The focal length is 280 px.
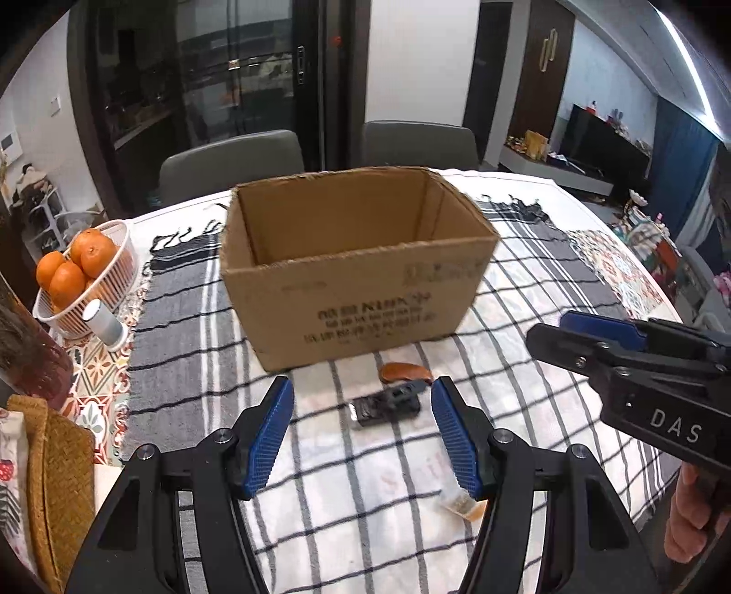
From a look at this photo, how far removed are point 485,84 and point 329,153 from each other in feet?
6.840

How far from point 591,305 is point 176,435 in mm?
645

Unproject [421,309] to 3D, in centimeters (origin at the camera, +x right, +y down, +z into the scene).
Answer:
(5.7, -0.2, 26.6)

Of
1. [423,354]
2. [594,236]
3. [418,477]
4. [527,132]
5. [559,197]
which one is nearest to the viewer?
[418,477]

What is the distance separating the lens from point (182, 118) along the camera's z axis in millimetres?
957

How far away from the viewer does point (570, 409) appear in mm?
266

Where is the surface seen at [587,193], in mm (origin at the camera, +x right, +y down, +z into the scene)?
(2813, -1459, 2429)

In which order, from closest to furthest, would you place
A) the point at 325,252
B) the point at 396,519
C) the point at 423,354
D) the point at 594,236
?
the point at 396,519, the point at 423,354, the point at 325,252, the point at 594,236

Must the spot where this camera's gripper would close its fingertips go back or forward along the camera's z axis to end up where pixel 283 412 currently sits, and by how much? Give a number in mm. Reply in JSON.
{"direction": "back", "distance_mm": 26}

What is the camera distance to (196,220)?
19.09 inches

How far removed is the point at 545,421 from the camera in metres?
0.258

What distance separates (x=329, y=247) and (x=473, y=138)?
0.677 m

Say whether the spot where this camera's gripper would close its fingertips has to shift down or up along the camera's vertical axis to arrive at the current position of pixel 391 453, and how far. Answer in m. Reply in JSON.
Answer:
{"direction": "down", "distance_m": 0.102}

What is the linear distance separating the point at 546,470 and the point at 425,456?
0.203 metres

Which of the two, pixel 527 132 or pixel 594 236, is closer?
pixel 594 236

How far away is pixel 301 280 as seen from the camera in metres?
0.197

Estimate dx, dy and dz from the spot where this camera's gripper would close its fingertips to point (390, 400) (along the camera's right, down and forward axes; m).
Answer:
(0.025, 0.045, 0.108)

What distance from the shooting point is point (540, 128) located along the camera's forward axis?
2025mm

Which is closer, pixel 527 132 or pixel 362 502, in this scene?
pixel 362 502

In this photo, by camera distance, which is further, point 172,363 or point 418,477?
point 172,363

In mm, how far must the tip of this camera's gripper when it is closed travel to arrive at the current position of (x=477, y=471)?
74

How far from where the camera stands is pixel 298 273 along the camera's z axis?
0.191 m

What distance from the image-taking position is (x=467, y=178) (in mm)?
650

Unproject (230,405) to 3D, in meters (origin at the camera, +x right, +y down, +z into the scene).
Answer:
(-0.140, 0.100, 0.263)

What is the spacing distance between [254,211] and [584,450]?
33.5 centimetres

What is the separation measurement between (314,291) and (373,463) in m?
0.167

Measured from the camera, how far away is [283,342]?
25.1 centimetres
